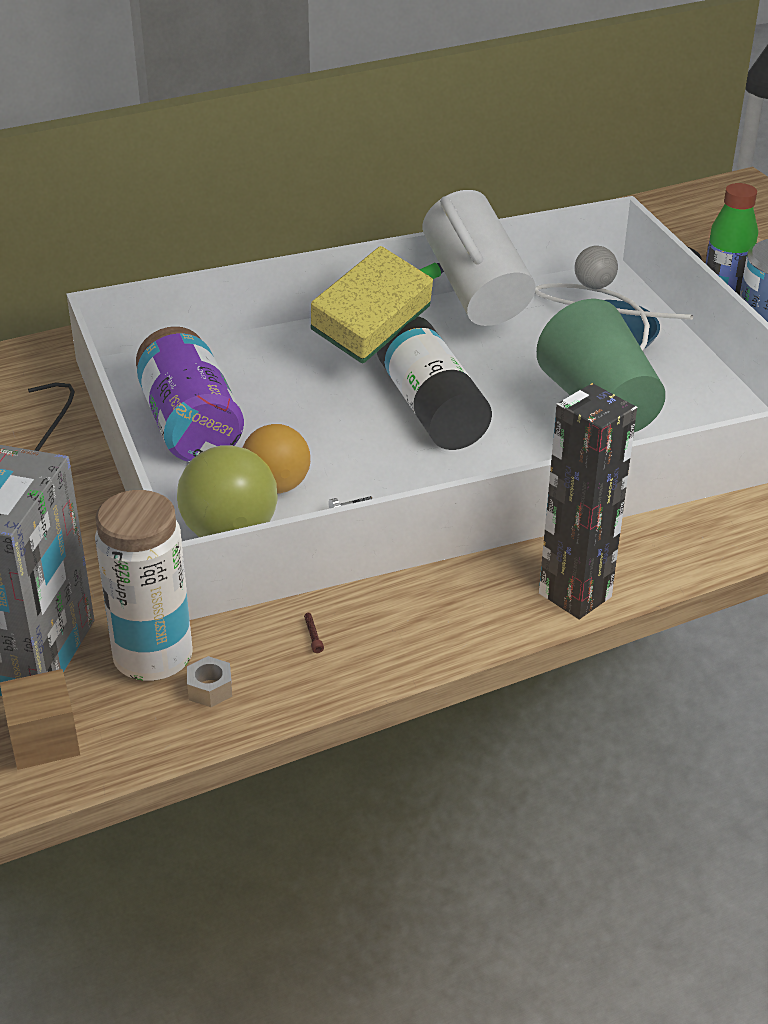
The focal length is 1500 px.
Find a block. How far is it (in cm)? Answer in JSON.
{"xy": [40, 719], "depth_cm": 103.7}
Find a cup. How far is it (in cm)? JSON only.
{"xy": [600, 357], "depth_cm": 126.0}
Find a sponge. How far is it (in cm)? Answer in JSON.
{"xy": [371, 304], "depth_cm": 137.3}
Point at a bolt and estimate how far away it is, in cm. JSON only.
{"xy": [316, 642], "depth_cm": 114.8}
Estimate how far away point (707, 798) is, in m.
2.041
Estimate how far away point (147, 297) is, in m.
1.448
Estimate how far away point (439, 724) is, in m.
2.145
